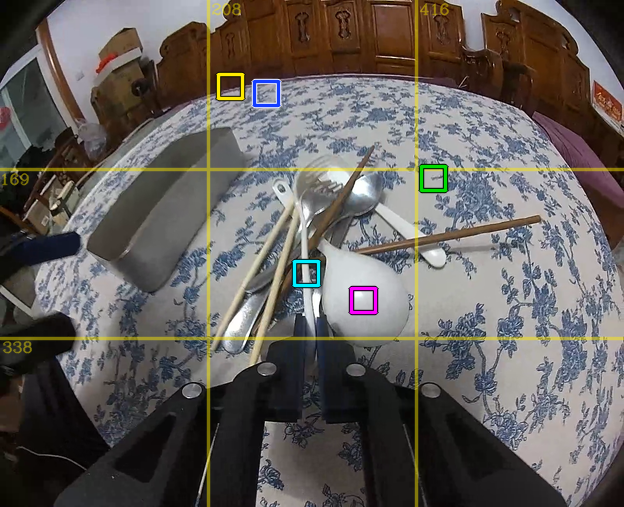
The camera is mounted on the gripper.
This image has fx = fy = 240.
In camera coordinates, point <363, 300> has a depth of five inches.
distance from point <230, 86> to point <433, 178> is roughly sixty-one inches
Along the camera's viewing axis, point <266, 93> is twenty inches out.
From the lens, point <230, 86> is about forty-six inches away.
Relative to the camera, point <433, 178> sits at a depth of eight inches.
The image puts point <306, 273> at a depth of six inches.
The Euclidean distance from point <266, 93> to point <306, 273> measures twenty-three inches.
